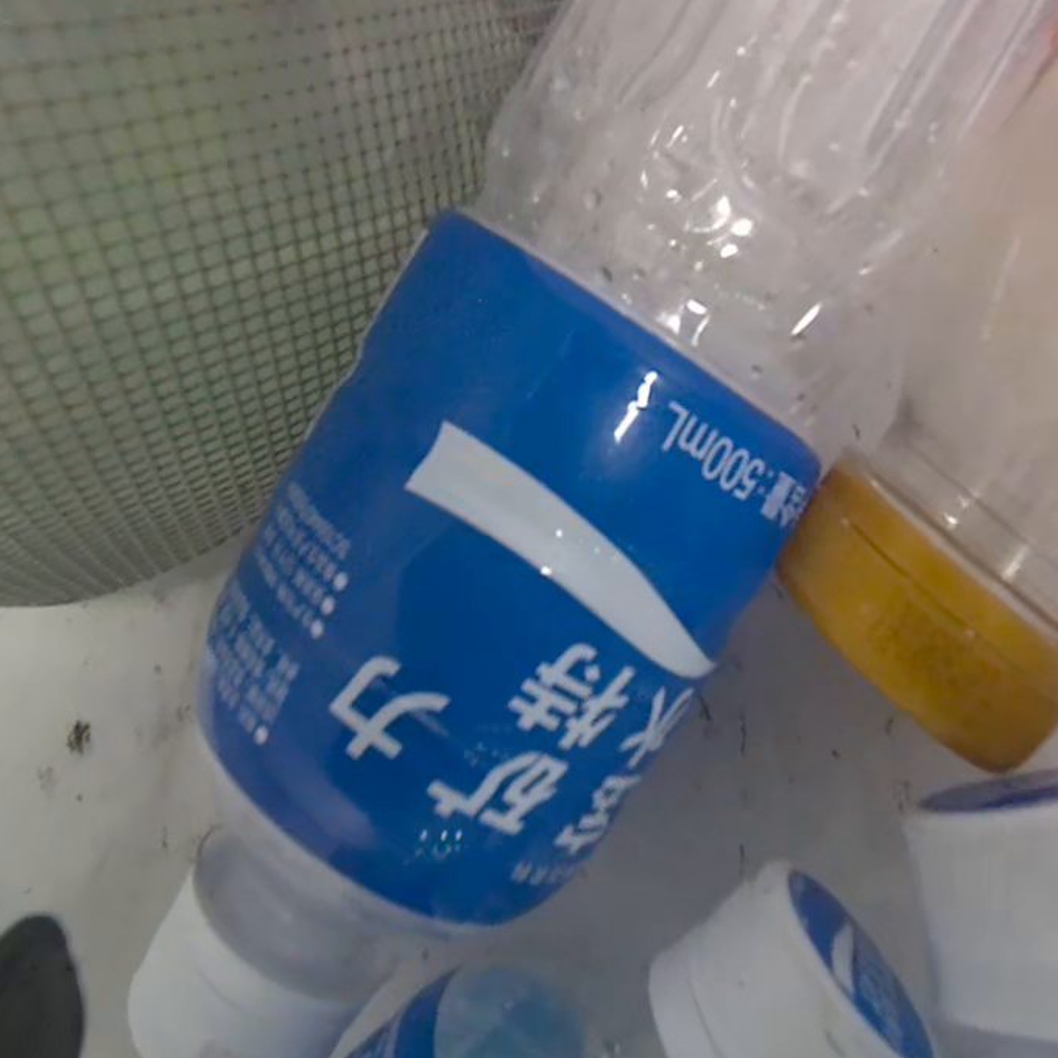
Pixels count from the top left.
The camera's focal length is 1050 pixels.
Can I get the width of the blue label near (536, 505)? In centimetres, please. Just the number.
5.7
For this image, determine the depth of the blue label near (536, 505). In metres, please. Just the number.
0.118
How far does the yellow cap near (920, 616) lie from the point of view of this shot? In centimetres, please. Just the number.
12.1
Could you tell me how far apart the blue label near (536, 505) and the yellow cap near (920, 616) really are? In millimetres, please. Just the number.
46
